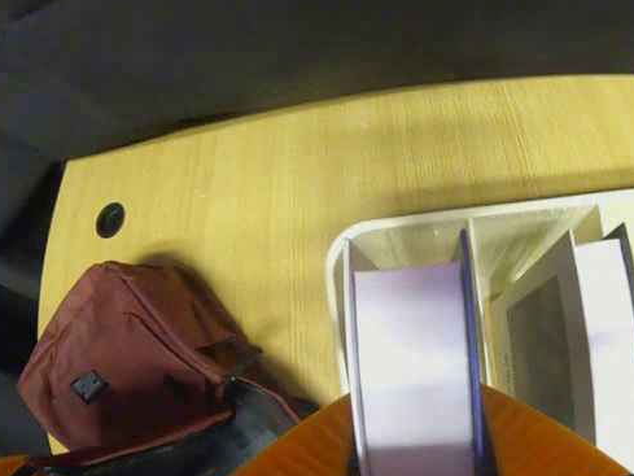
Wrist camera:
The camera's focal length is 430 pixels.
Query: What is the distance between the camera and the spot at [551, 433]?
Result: 9.3 cm
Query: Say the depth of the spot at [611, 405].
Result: 12.8 cm
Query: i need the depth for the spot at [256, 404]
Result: 34.7 cm
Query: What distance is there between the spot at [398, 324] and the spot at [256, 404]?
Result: 27.8 cm
